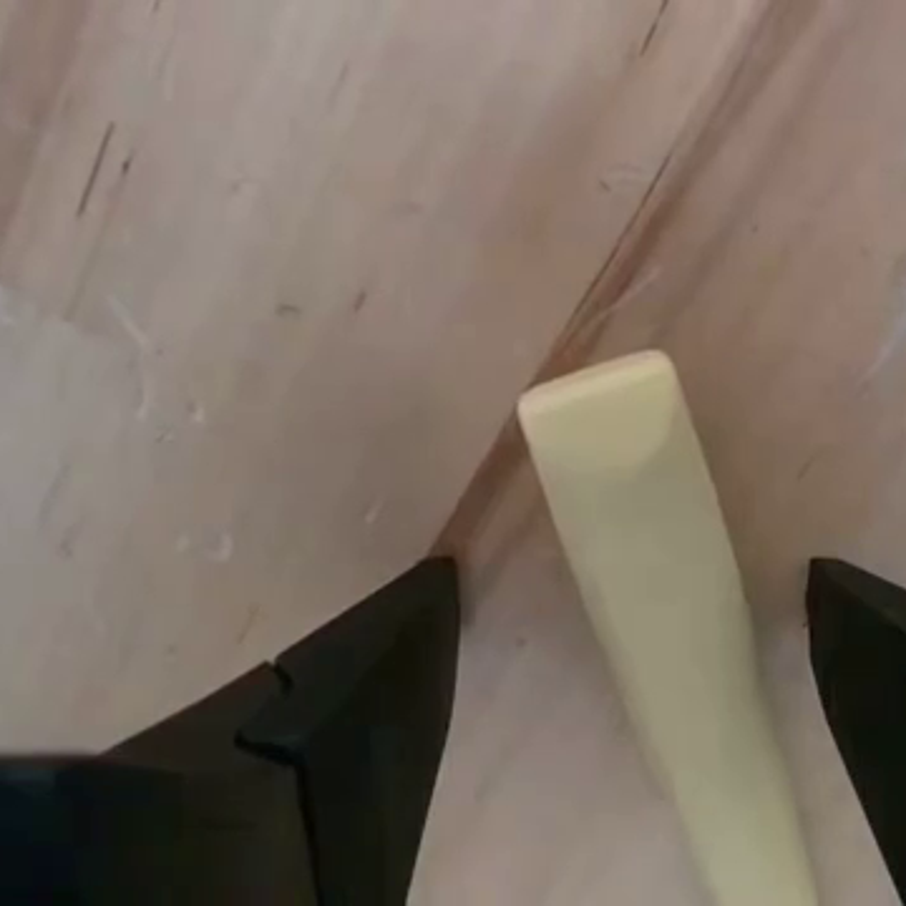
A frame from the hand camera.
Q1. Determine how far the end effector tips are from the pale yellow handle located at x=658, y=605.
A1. Approximately 1.1 cm

